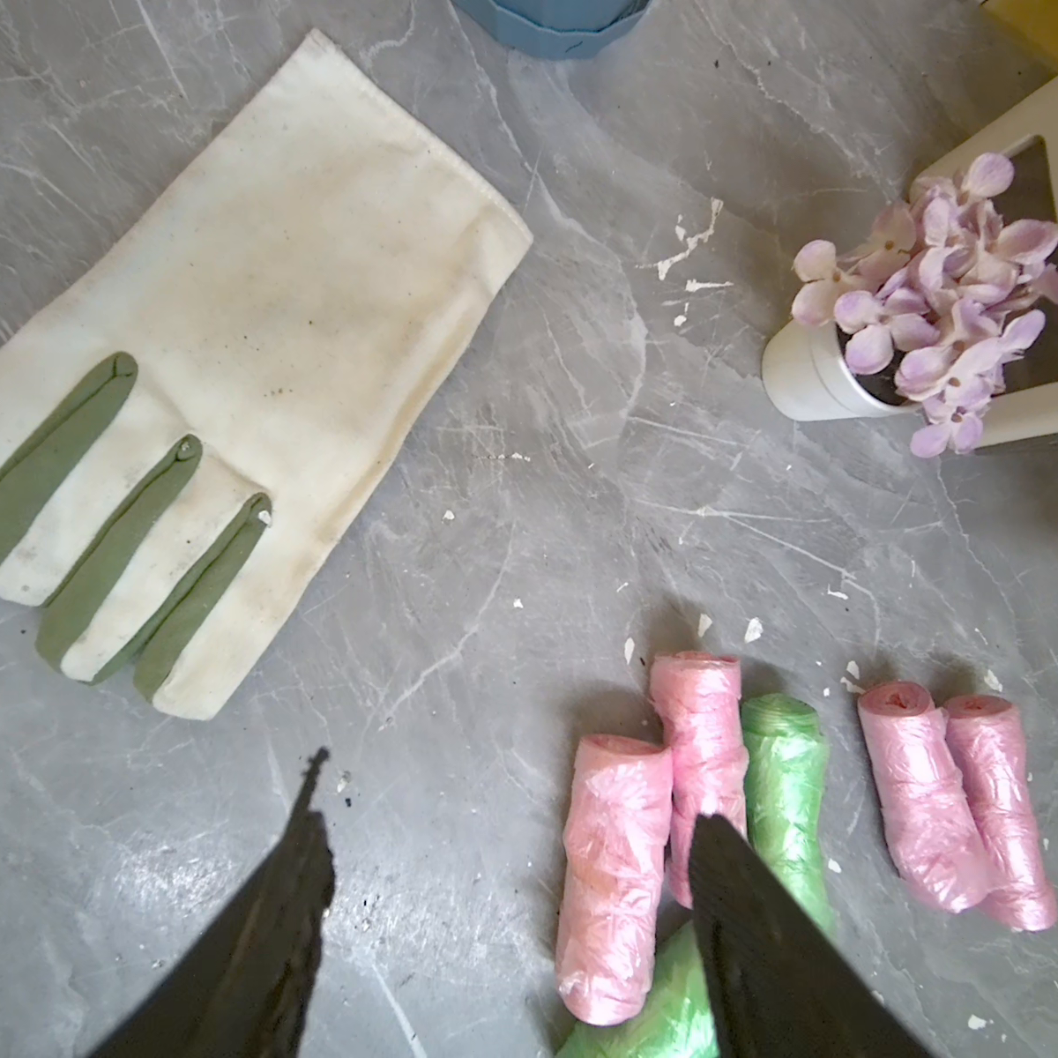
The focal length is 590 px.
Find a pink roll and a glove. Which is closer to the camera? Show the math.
Pink roll: pixel (695, 681), depth ≈ 25.9 cm
Glove: pixel (166, 450), depth ≈ 23.0 cm
Compare the depths: 23.0 < 25.9
Closer to the camera: glove
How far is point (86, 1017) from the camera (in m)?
0.219
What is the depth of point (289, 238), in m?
0.253
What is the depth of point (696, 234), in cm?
31.9
